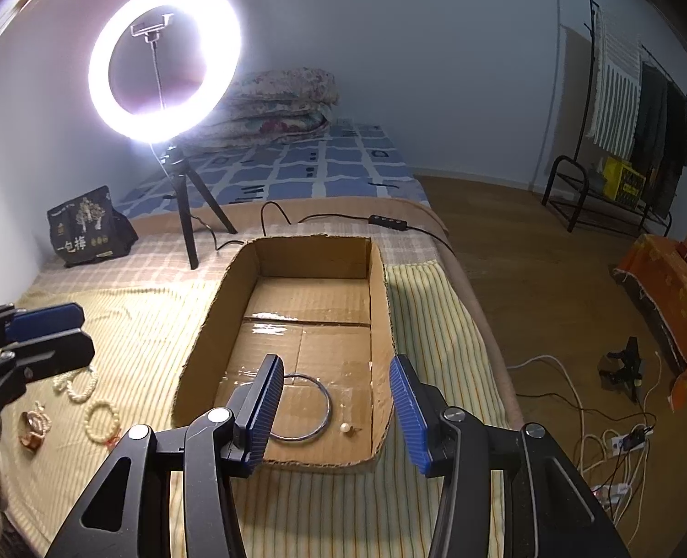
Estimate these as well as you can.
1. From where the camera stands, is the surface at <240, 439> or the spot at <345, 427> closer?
The surface at <240, 439> sits closer.
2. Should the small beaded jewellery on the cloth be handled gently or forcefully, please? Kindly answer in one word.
Gently
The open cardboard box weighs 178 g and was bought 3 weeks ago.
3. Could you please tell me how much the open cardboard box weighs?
178 g
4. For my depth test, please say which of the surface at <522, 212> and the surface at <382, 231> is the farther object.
The surface at <522, 212> is the farther one.
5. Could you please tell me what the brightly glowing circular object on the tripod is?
A ring light
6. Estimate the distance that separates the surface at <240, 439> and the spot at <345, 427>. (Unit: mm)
That's roughly 180 mm.
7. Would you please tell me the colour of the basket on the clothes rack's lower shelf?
Yellow
